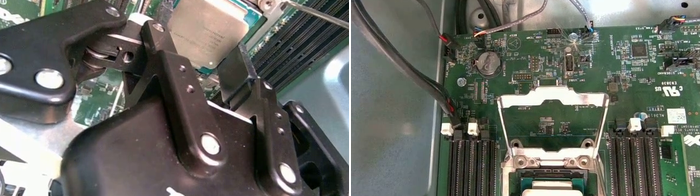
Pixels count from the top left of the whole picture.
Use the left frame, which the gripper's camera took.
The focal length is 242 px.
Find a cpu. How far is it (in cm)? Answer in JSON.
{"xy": [215, 21], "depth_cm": 13.1}
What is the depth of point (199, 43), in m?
0.136
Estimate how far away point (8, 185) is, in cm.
22.5
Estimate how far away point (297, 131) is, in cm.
10.4
